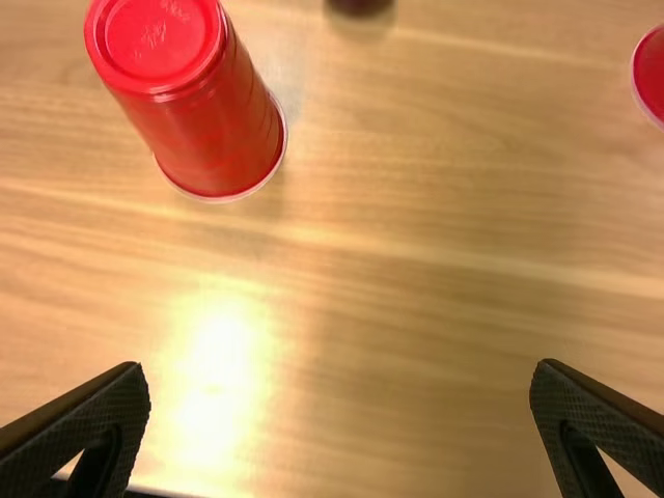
The range from the camera to the spot at (x=371, y=201) is 28.3 cm.
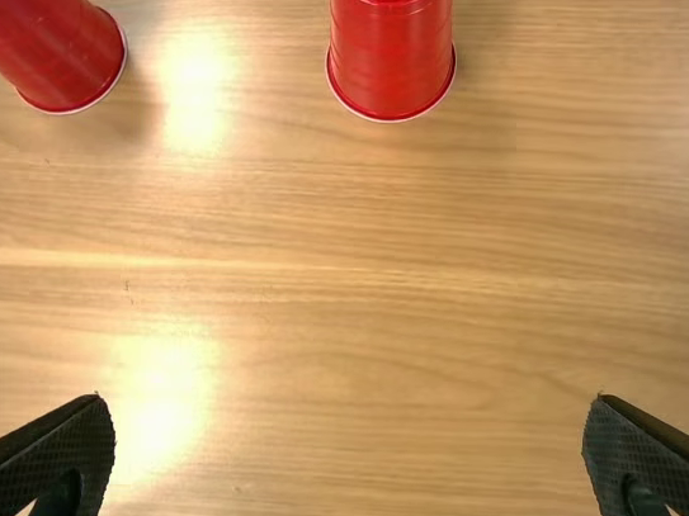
The range from the camera to the spot at (x=605, y=175) is 33.8 cm.
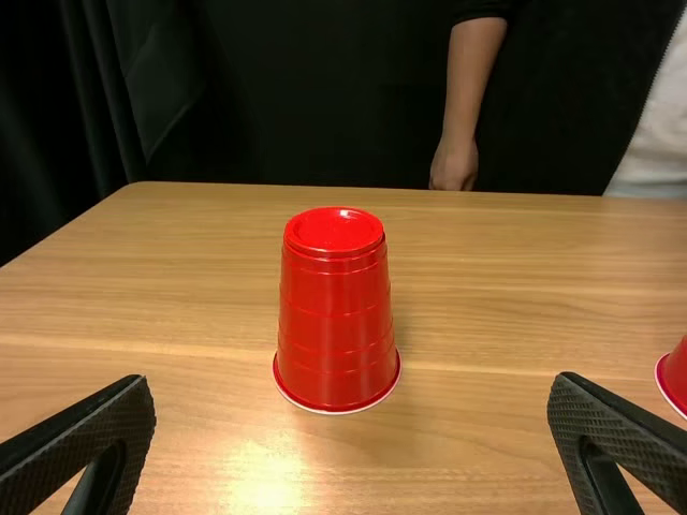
The range from the camera to the spot at (x=292, y=414) is 27.3 cm.
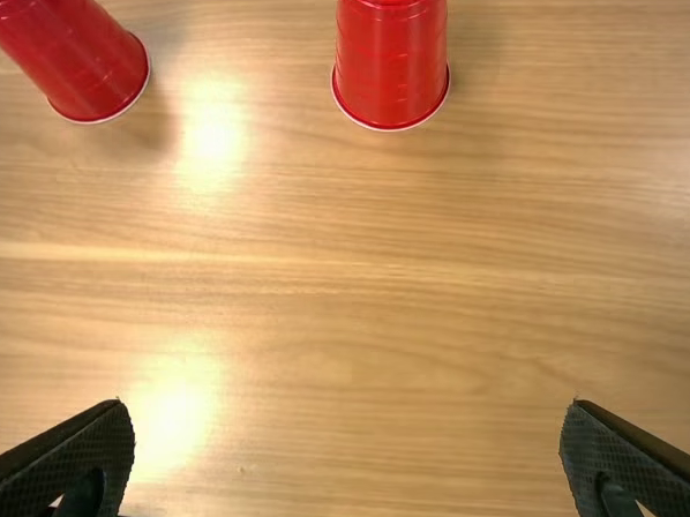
The range from the camera to the spot at (x=54, y=223) is 36.1 cm.
